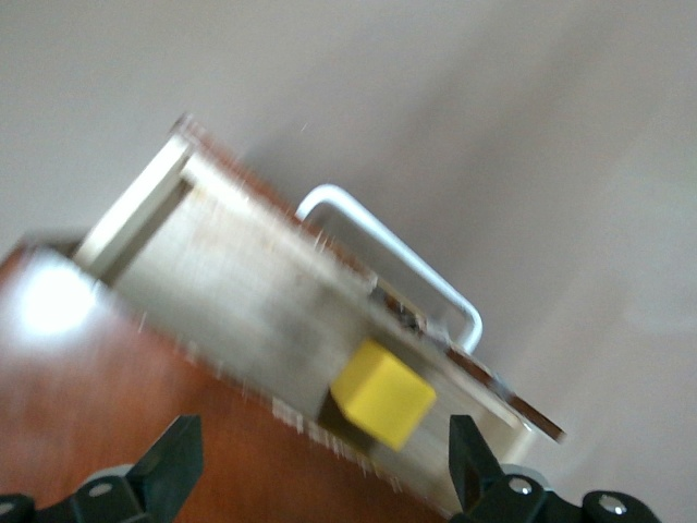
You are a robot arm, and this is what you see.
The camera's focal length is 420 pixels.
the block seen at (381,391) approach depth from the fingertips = 11.8 cm
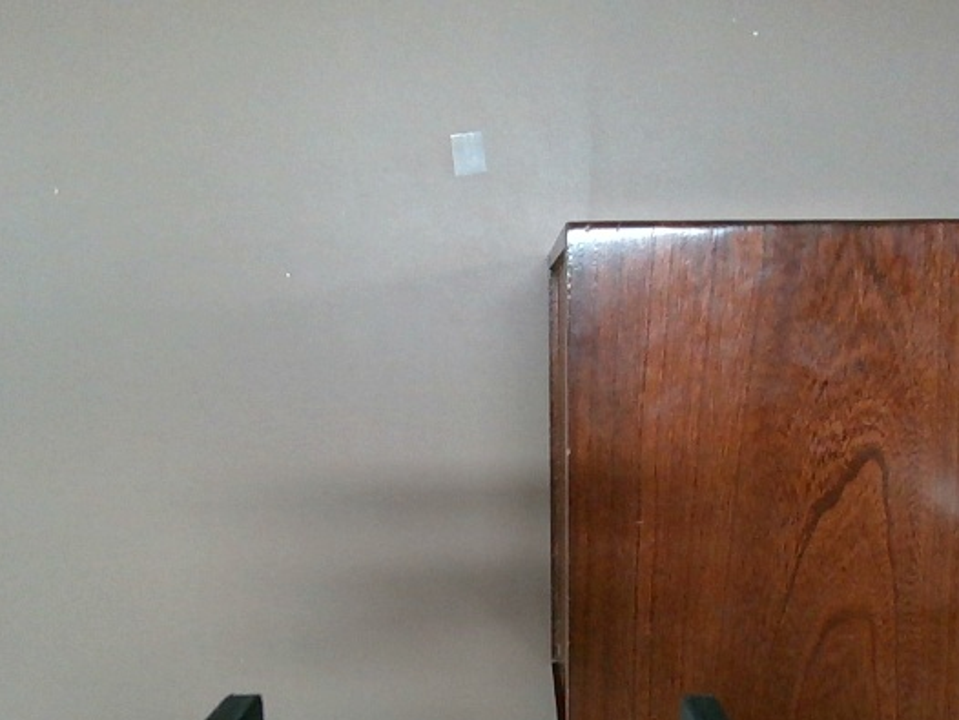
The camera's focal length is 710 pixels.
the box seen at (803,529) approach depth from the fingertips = 20.5 cm
